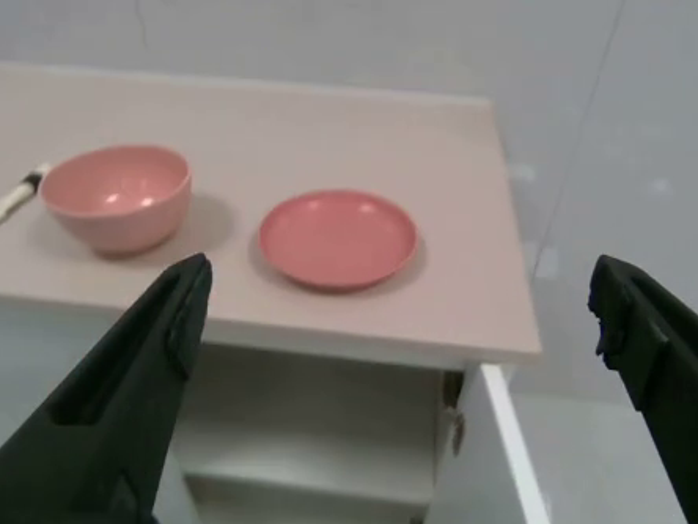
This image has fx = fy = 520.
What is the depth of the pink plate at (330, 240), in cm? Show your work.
True size ≈ 16.9 cm
Edge pixels: (257, 240), (418, 240)
Size in the image = 418 - 257 = 161 px
Distance = focal length · true size / size in the image = 520 · 16.9 / 161 = 54.6 cm
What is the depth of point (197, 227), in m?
0.580
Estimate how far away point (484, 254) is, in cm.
55.6
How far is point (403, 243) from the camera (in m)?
0.549
